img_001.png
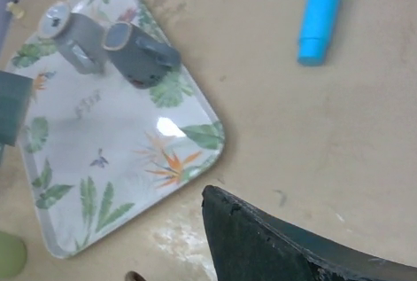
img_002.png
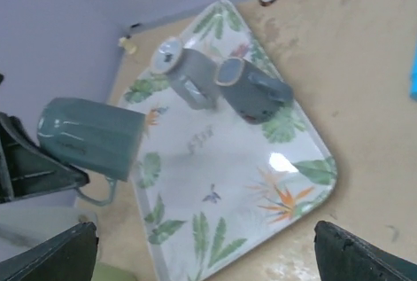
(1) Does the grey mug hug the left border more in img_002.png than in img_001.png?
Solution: No.
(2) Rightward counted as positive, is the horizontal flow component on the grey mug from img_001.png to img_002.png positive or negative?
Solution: Positive.
